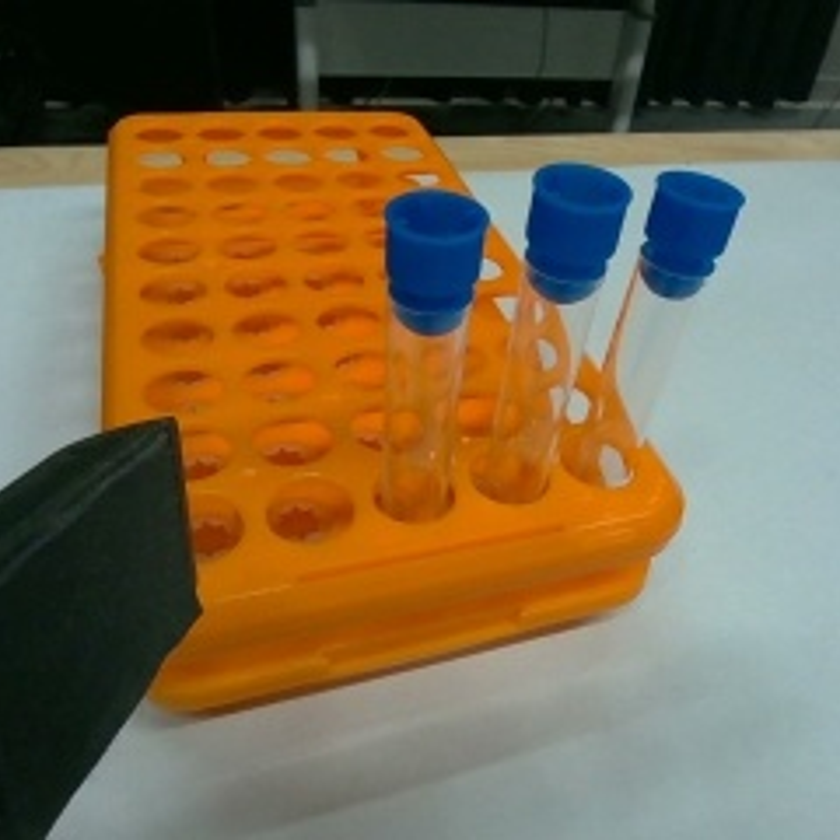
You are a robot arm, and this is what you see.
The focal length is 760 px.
I'd like to know the distance between the blue-capped tube near (579,194) and the blue cap near (435,218). Round it. Tell me briefly.
It comes to 2 cm.
What does the blue cap near (435,218) measure lengthwise? Round it. Tell me briefly.
It's about 2 cm long.
Give me the range from the camera to the blue-capped tube near (579,194). Round it. Tell me briefly.
12 cm.
